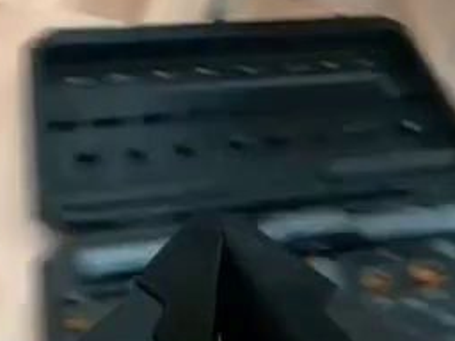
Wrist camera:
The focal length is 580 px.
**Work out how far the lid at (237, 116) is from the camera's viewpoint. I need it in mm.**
around 231 millimetres

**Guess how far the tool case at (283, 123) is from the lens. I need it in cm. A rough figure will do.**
around 23 centimetres

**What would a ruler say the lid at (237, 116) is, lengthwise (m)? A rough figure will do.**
around 0.17 metres

